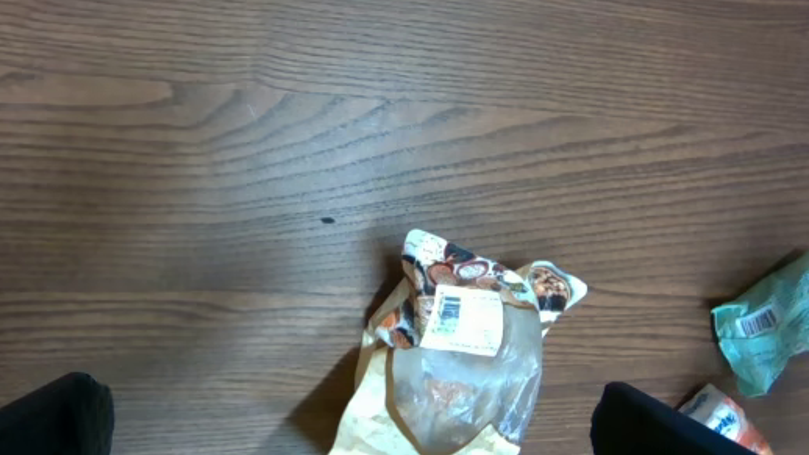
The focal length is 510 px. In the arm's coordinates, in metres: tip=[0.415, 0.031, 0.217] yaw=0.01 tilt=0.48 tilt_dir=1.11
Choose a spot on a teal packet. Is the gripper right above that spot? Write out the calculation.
Teal packet: pixel (781, 322)
Where the gripper would land: (262, 266)
Error right in the image ~ 0.382 m
Error up in the image ~ -0.044 m
Image right, in the arm's axes = (cos(yaw), sin(yaw)) = (cos(0.01), sin(0.01)) = (1.000, 0.010)
Image up, in the arm's axes = (-sin(yaw), cos(yaw)) = (-0.010, 1.000)
Move = error right * image right + error up * image up = 0.382 * (1.000, 0.010) + (-0.044) * (-0.010, 1.000) = (0.382, -0.040) m
Target = tip + move = (0.415, 0.031) + (0.382, -0.040) = (0.797, -0.009) m
Length of the move = sqrt(0.382**2 + (-0.040)**2) = 0.384 m
Lined up (within 0.02 m)? 0.384 >= 0.02, so no
